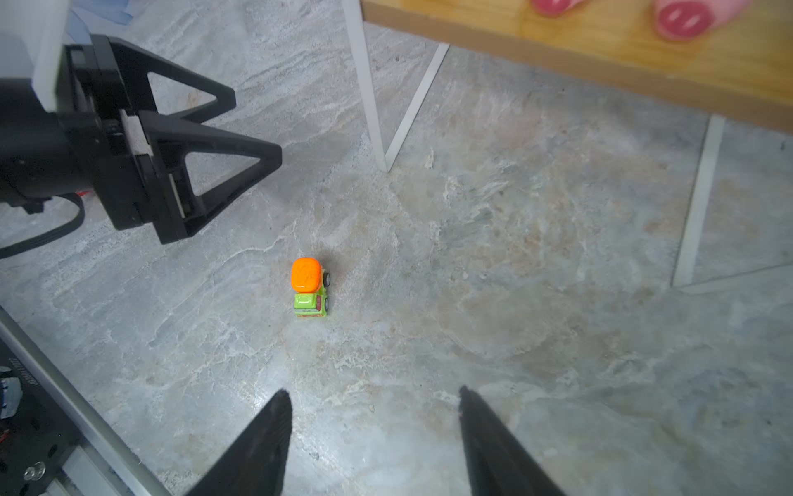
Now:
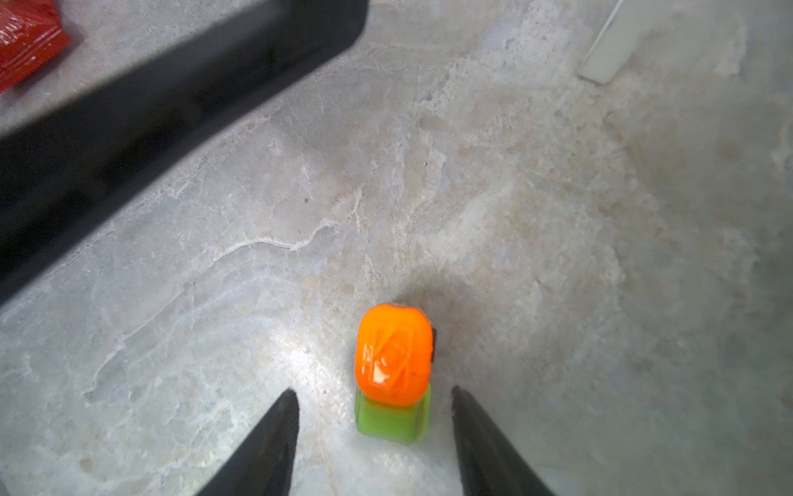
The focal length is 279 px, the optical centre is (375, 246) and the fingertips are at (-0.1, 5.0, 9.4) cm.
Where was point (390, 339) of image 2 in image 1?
[303, 267]
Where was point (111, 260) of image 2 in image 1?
[164, 270]
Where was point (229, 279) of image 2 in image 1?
[232, 269]
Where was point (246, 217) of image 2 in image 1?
[241, 239]
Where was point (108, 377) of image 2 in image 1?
[163, 331]
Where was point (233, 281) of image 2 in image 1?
[234, 270]
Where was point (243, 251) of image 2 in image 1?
[239, 255]
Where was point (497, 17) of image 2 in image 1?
[349, 148]
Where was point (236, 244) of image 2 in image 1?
[236, 252]
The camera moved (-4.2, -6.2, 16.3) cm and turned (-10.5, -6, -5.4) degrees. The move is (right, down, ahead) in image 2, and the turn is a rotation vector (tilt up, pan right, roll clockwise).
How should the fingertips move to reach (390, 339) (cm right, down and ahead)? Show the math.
Same point in image 1: (303, 267)
Lens distortion: small
Without the rotation = (303, 267) rotated by (10.5, 6, 5.4) degrees = (334, 210)
Disparity in y = 210 - 339 = -129 px
Pixels from centre = 210 - 246 = -36 px
Depth = (focal length * move down - pixels from centre * move ahead) / disparity = (279 * (-6.2) - (-36) * 16.3) / (-129) = (-1729.8 - (-586.8)) / (-129) = -1143 / (-129) = 8.9 cm
Right of the camera: about 0.5 cm
Down from the camera: about 2.7 cm
From the fingertips = (right, down, depth) - fingertips = (0.5, 2.7, 8.9) - (-0.1, 5.0, 9.4) = (0.6, -2.3, -0.5) cm
Between the fingers? no
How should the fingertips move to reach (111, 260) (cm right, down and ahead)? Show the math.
Same point in image 1: (164, 270)
Lens distortion: small
Without the rotation = (164, 270) rotated by (10.5, 6, 5.4) degrees = (207, 201)
Disparity in x = 207 - 111 = 96 px
Pixels from centre = 207 - 375 = -168 px
Depth = (focal length * move right - pixels from centre * move ahead) / disparity = (279 * (-4.2) - (-168) * 16.3) / 96 = (-1171.8 - (-2738.4)) / 96 = 1566.6 / 96 = 16.3 cm
Right of the camera = (x - centre x) * depth / focal length = (111 - 375) * 16.3 / 279 = -15.4 cm
Down from the camera = (y - centre y) * depth / focal length = (260 - 246) * 16.3 / 279 = 0.8 cm
From the fingertips = (right, down, depth) - fingertips = (-15.4, 0.8, 16.3) - (-0.1, 5.0, 9.4) = (-15.3, -4.2, 6.9) cm
Between the fingers? no
